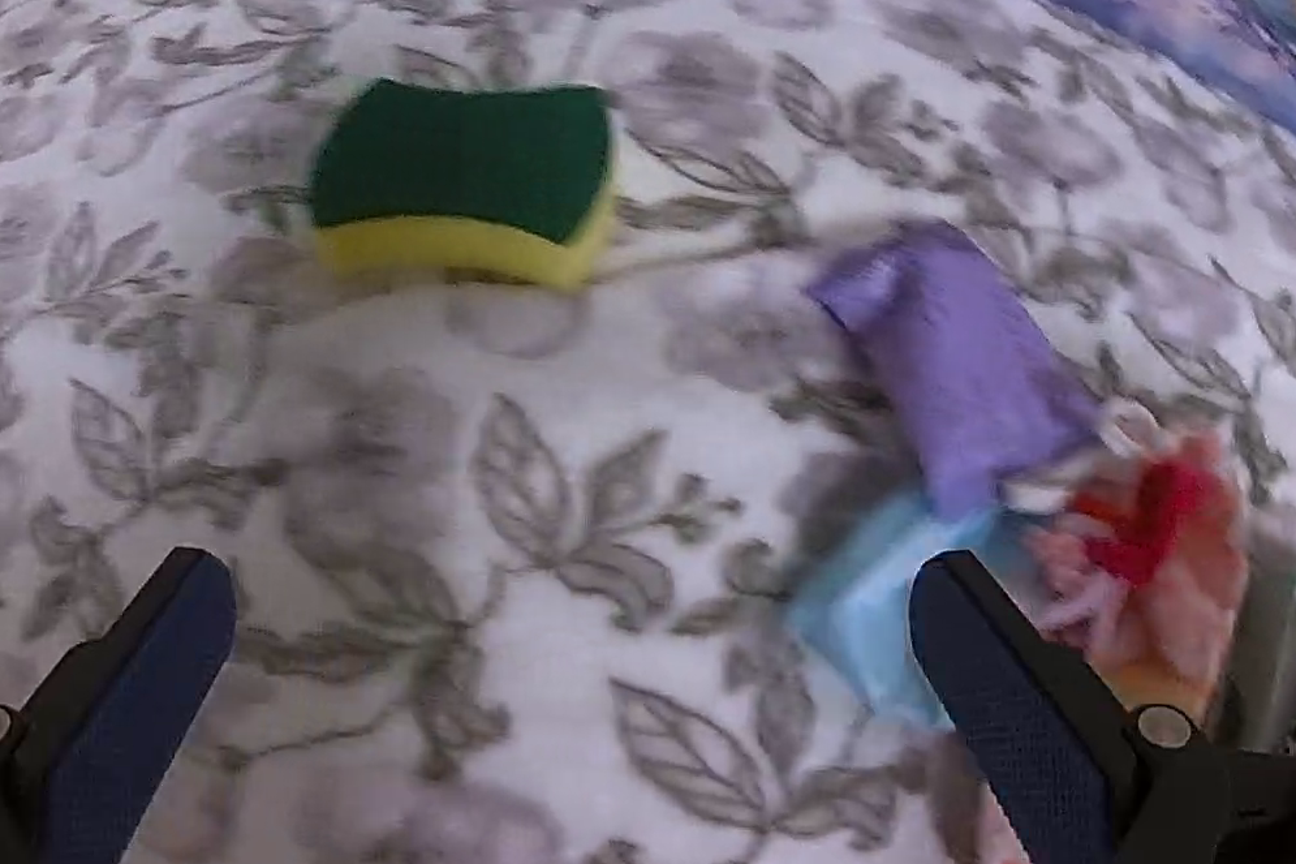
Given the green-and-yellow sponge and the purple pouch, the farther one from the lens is the green-and-yellow sponge.
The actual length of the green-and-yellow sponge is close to 3.8 in.
